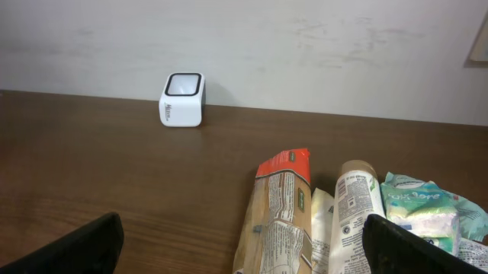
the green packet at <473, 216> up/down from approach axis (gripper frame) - down by 120 millimeters
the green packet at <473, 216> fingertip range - 312 millimeters
